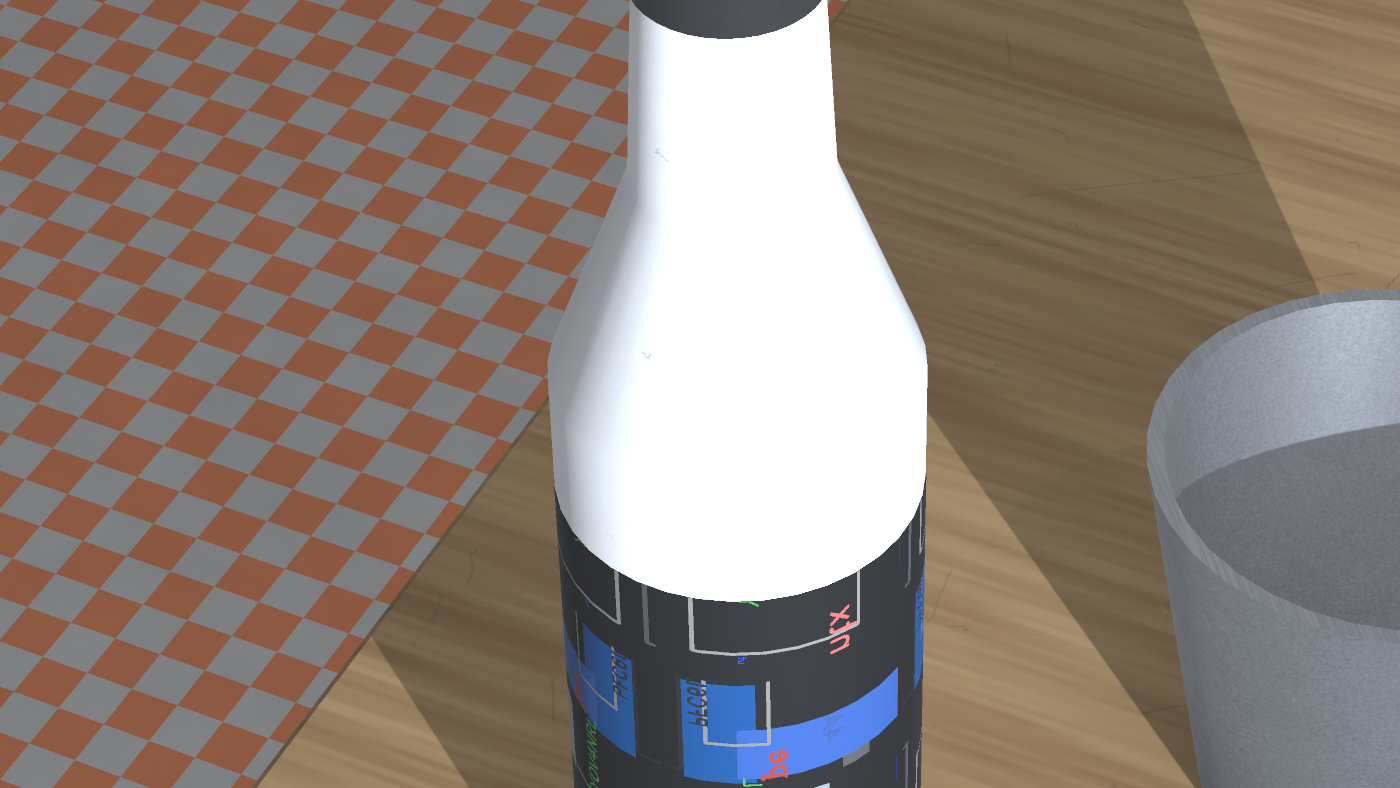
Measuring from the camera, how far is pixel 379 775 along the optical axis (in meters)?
0.778

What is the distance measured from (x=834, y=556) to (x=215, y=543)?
1505 mm

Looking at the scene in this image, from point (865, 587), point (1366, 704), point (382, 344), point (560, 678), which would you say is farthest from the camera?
point (382, 344)

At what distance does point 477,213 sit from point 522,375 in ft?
0.454

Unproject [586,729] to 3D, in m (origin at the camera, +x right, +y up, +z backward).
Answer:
(-0.019, -0.056, -0.691)

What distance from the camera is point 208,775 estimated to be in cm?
200.8

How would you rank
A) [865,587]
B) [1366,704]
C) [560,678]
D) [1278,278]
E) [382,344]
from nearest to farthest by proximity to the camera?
[865,587] → [1366,704] → [560,678] → [1278,278] → [382,344]

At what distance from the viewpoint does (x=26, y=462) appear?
217.4 centimetres

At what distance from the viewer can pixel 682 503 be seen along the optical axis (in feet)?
2.085

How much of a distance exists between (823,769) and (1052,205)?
246 millimetres

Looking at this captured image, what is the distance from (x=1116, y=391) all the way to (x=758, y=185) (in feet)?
0.835

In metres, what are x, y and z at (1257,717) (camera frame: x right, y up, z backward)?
(0.097, -0.056, -0.722)

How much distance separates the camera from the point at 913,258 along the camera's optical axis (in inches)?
34.79

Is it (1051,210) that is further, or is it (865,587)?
(1051,210)

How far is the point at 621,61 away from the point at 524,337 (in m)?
0.245

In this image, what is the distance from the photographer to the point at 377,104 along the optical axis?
238.9cm

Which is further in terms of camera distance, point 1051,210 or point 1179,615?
point 1051,210

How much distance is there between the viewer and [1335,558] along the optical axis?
0.780 meters

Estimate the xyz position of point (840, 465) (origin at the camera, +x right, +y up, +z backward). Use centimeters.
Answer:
(2.2, -1.1, -63.5)

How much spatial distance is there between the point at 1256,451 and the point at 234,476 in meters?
1.445

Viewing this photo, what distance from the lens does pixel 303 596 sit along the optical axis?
2097 mm

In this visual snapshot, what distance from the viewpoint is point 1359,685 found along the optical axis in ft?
2.294

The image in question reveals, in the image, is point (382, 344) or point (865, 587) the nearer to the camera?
point (865, 587)
